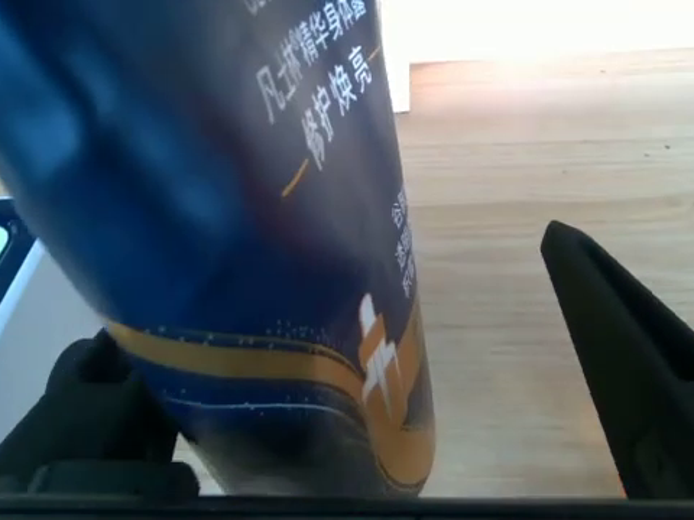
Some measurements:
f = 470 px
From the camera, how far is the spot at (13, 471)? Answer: 6.3 cm.
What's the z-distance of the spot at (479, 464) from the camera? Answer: 14.9 cm.
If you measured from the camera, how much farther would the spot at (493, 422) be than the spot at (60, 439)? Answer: 9.1 cm.
